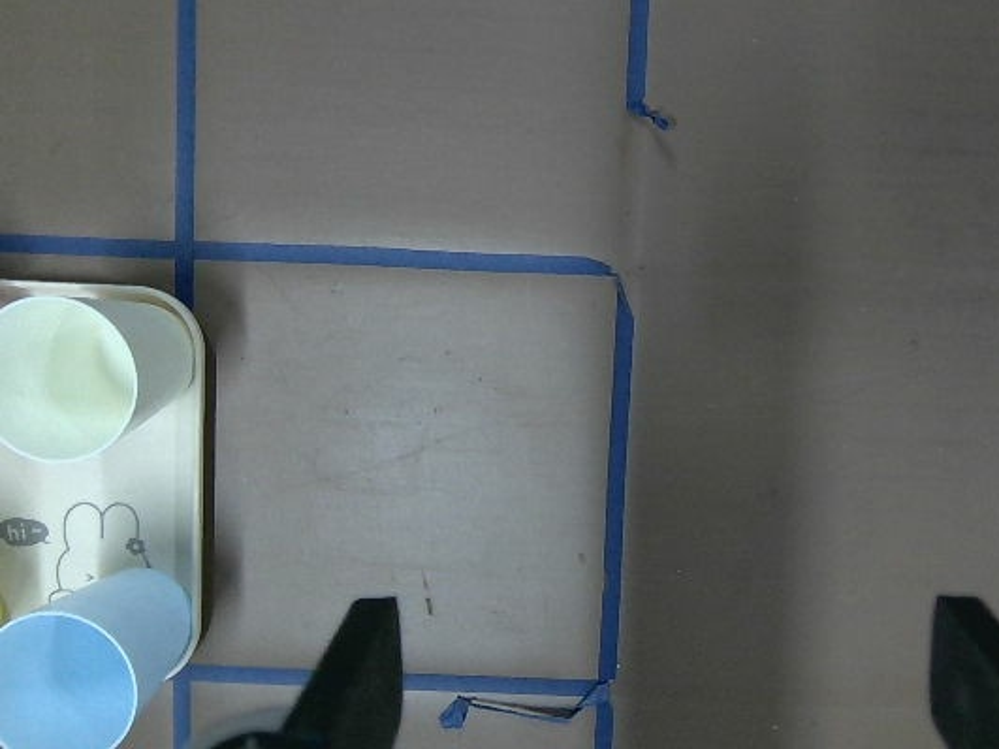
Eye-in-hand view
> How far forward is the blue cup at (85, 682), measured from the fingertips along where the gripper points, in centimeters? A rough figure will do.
28 cm
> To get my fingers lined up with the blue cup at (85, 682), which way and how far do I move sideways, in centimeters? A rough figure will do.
left: 29 cm
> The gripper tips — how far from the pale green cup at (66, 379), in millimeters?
418 mm
